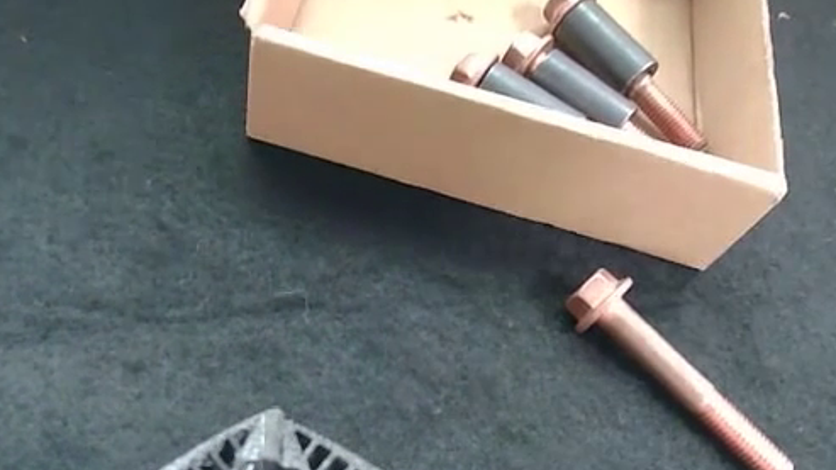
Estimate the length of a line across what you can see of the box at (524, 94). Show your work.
Physical size: about 14.7 cm
Endpoints: (248, 94), (775, 94)
Apparent size = 775 - 248 = 527 px
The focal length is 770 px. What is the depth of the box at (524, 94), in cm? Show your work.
Distance from the camera = focal length * physical size / apparent size = 770 * 14.7 / 527 = 21.5 cm
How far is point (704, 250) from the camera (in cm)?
21.9
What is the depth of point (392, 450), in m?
0.19
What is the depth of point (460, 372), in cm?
20.1
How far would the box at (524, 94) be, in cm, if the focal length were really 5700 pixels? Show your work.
Distance from the camera = focal length * physical size / apparent size = 5700 * 14.7 / 527 = 159.0 cm
